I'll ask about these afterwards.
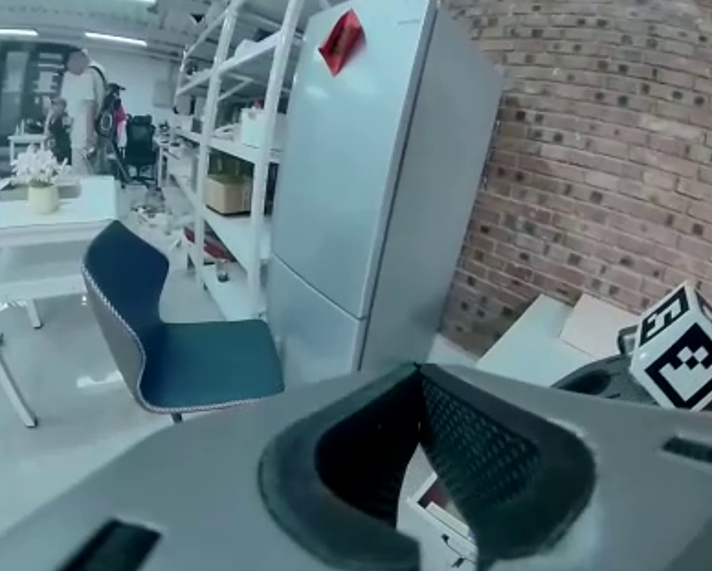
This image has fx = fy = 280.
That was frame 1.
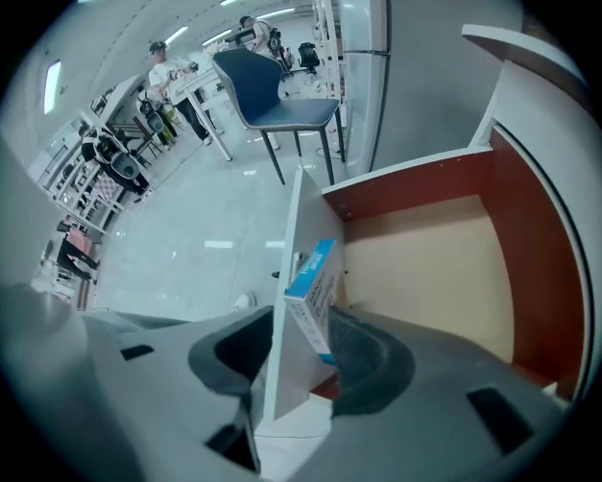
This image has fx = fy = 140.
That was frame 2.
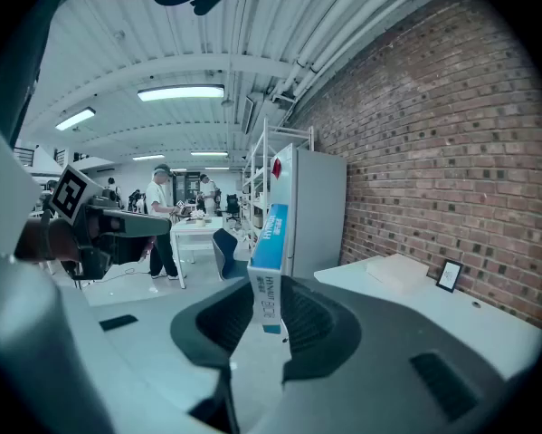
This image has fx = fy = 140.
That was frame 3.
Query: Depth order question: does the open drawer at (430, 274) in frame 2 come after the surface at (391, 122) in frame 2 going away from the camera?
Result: No
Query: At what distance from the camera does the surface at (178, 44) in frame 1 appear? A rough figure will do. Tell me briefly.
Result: About 2731 mm from the camera.
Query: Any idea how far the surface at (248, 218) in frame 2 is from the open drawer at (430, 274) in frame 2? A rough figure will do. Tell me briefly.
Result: roughly 916 mm
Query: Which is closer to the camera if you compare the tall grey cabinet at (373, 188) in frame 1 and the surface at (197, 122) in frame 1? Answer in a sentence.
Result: Pretty sure it's the tall grey cabinet at (373, 188) in frame 1.
